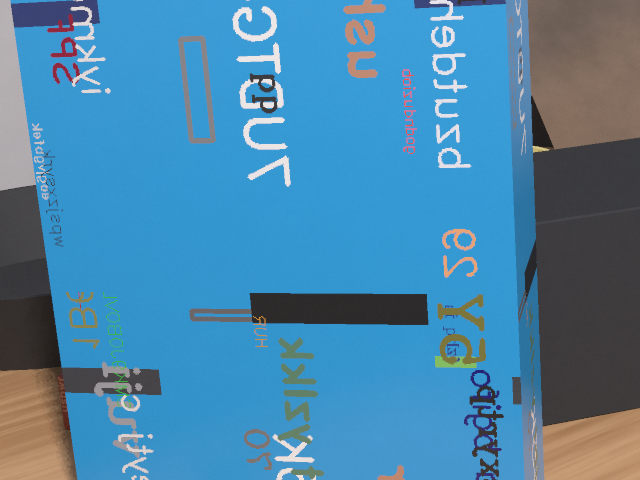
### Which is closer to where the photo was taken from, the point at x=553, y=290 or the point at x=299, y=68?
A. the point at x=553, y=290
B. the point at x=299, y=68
B

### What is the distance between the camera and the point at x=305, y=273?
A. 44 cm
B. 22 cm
A

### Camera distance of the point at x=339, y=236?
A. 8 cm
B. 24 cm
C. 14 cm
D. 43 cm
D

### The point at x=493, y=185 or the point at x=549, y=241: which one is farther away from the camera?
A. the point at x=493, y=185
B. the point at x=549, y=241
B

